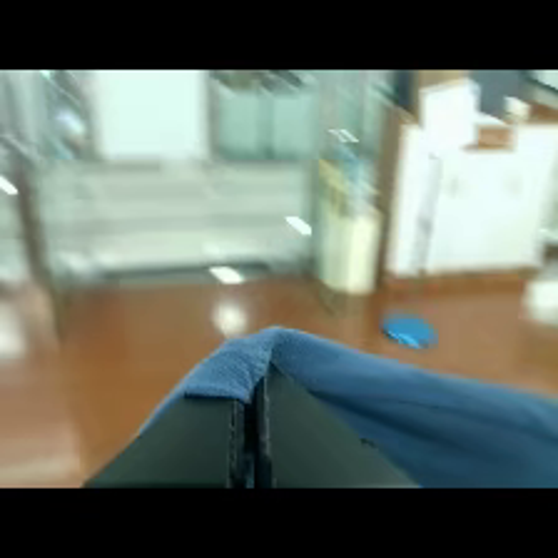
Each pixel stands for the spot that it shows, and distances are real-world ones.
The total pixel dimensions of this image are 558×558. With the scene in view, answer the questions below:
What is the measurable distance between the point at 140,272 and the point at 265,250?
1.129 ft

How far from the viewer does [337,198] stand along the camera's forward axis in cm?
151.7

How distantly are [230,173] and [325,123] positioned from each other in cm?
27.4

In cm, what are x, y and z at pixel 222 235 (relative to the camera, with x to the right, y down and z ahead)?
(-10.0, -14.4, 162.0)

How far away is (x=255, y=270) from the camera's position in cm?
168.1

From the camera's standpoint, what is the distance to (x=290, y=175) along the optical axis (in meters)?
1.57

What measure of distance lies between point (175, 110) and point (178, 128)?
4.3 centimetres

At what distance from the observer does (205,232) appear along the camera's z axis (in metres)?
1.61

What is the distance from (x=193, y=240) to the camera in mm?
1613

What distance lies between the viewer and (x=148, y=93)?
1.41 metres

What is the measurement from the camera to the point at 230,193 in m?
1.57

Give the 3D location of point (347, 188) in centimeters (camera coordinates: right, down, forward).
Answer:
(22.1, -25.4, 151.2)

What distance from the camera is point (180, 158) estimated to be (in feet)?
4.95

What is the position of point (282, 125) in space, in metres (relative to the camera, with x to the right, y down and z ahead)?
(0.057, -0.408, 1.500)

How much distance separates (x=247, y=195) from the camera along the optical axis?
1.58 meters
